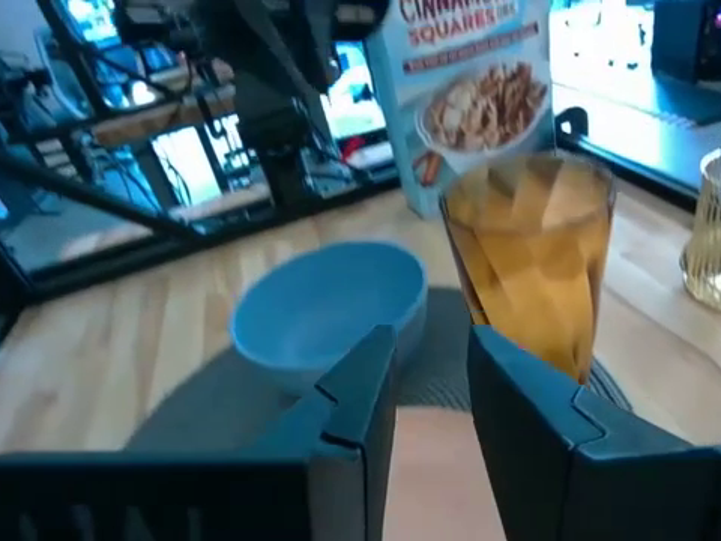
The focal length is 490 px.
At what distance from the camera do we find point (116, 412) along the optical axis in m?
0.431

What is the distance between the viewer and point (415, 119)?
1.747ft

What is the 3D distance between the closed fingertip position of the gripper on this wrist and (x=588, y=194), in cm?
19.3

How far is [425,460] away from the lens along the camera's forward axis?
30.3cm

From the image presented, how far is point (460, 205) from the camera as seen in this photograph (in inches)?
10.92

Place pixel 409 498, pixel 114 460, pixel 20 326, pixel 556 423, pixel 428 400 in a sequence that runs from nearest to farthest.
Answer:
pixel 114 460 < pixel 556 423 < pixel 409 498 < pixel 428 400 < pixel 20 326

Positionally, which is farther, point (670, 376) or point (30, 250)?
point (30, 250)

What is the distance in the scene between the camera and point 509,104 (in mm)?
555

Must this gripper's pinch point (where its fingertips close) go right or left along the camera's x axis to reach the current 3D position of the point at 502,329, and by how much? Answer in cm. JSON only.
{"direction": "right", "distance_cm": 6.3}

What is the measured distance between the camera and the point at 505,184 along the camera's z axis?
0.924ft

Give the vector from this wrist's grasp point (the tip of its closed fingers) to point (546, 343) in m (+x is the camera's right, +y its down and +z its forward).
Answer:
(0.086, 0.023, 0.160)

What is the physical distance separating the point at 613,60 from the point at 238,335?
4.321 metres

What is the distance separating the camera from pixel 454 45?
1.662 ft

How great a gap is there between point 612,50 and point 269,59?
4270 mm

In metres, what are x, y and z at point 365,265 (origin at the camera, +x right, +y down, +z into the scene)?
(0.005, -0.004, 0.418)

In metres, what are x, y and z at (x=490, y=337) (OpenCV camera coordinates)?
(0.027, 0.014, 0.099)

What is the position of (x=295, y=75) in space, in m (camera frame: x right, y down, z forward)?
(-0.040, -0.119, 0.302)

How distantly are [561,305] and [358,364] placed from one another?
0.651 feet

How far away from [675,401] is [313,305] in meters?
0.284

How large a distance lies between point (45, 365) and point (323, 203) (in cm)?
36.1

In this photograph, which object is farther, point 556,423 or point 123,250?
point 123,250

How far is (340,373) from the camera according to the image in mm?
82

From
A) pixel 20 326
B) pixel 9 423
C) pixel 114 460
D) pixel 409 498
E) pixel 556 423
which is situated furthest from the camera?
pixel 20 326

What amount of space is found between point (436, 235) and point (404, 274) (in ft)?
0.569

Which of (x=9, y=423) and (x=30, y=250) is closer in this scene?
(x=9, y=423)

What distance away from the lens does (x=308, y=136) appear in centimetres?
61.2

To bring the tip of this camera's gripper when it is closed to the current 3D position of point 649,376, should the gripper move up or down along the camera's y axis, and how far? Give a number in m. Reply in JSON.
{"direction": "down", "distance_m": 0.055}
